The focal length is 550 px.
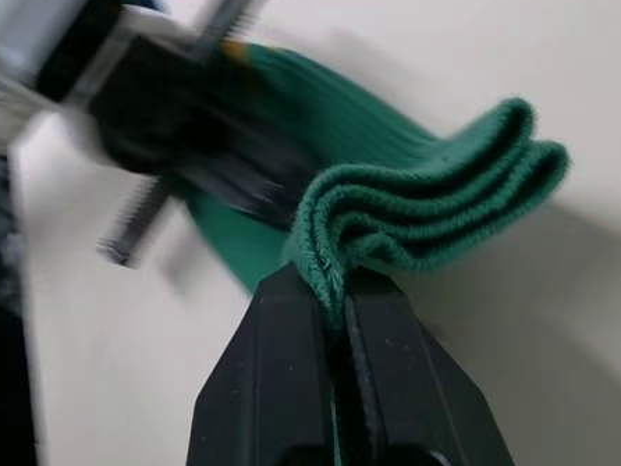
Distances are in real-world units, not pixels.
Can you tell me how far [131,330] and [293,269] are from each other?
148mm

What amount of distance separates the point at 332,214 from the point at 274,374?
33mm

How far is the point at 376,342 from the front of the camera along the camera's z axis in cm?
6.9

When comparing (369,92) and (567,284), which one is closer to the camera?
(567,284)

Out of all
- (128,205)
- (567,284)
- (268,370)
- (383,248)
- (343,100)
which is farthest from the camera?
(128,205)

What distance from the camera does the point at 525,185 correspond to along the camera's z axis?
0.104 m

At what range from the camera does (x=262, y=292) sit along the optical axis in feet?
0.249

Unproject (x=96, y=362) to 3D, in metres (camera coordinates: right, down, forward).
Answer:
(-0.088, 0.053, 0.218)

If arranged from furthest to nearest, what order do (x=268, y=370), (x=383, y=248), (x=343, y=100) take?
(x=343, y=100) → (x=383, y=248) → (x=268, y=370)

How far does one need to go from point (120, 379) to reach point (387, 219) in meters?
0.152

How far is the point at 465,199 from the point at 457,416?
0.045m

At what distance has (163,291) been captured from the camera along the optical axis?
210mm

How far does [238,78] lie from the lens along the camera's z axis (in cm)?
19.1

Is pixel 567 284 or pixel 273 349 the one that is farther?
pixel 567 284

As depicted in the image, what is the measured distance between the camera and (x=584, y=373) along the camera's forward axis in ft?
0.402

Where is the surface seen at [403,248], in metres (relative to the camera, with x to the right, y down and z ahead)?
(0.016, 0.003, 0.096)

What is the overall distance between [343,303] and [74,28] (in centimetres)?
12.5

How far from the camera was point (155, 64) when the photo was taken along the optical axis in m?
0.174

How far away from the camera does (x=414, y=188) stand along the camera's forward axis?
9.8cm

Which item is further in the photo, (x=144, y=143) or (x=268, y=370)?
(x=144, y=143)

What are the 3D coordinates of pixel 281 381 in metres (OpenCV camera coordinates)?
(-0.003, 0.017, 0.063)

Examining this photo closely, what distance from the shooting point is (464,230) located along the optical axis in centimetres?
10.0

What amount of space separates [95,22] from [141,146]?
4.3 cm
